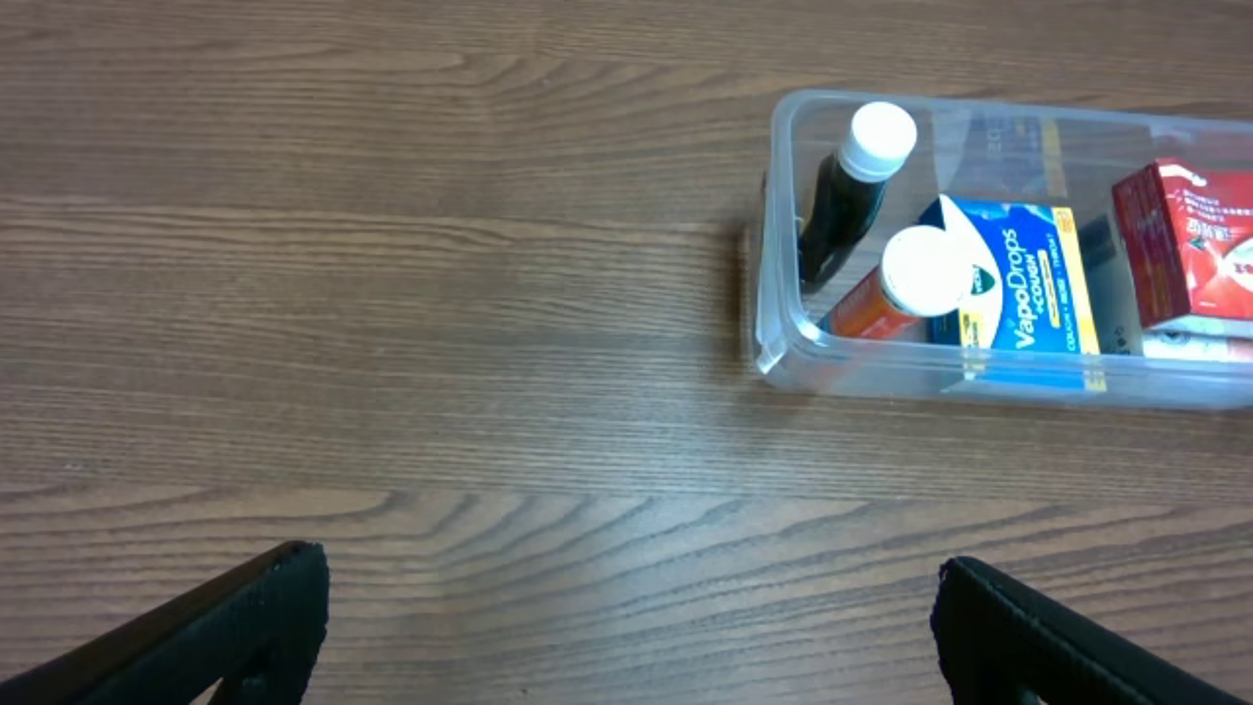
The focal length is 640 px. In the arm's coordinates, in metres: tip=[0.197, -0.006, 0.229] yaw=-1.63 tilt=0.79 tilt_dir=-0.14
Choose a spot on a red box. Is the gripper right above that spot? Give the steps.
Red box: at (1181, 206)
Spot straight below the gripper: (587, 572)
Offset right in the image ≈ 0.295 m
Offset up in the image ≈ 0.179 m
Image right, in the arm's axes = (cos(yaw), sin(yaw)) = (cos(-1.63), sin(-1.63)) = (-0.059, -0.998)
Image up, in the arm's axes = (-sin(yaw), cos(yaw)) = (0.998, -0.059)
Move = offset right * image right + offset up * image up = 0.295 * (-0.059, -0.998) + 0.179 * (0.998, -0.059) = (0.161, -0.305) m
Goal = tip + move = (0.197, -0.006) + (0.161, -0.305) = (0.358, -0.311) m
Length of the move = sqrt(0.161^2 + (-0.305)^2) = 0.345 m
Lined up (within 0.02 m)? 0.345 >= 0.02, so no
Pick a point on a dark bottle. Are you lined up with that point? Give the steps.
Dark bottle: at (854, 173)
Spot straight below the gripper: (587, 572)
Offset right in the image ≈ 0.115 m
Offset up in the image ≈ 0.175 m
Image right, in the arm's axes = (cos(yaw), sin(yaw)) = (cos(-1.63), sin(-1.63)) = (-0.059, -0.998)
Image up, in the arm's axes = (-sin(yaw), cos(yaw)) = (0.998, -0.059)
Move = offset right * image right + offset up * image up = 0.115 * (-0.059, -0.998) + 0.175 * (0.998, -0.059) = (0.168, -0.125) m
Goal = tip + move = (0.197, -0.006) + (0.168, -0.125) = (0.365, -0.131) m
Length of the move = sqrt(0.168^2 + (-0.125)^2) = 0.209 m
Lined up (within 0.02 m)? 0.209 >= 0.02, so no
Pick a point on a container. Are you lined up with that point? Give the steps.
Container: at (999, 153)
Spot straight below the gripper: (587, 572)
Offset right in the image ≈ 0.210 m
Offset up in the image ≈ 0.212 m
Image right, in the arm's axes = (cos(yaw), sin(yaw)) = (cos(-1.63), sin(-1.63)) = (-0.059, -0.998)
Image up, in the arm's axes = (-sin(yaw), cos(yaw)) = (0.998, -0.059)
Move = offset right * image right + offset up * image up = 0.210 * (-0.059, -0.998) + 0.212 * (0.998, -0.059) = (0.199, -0.222) m
Goal = tip + move = (0.197, -0.006) + (0.199, -0.222) = (0.396, -0.228) m
Length of the move = sqrt(0.199^2 + (-0.222)^2) = 0.298 m
Lined up (within 0.02 m)? 0.298 >= 0.02, so no
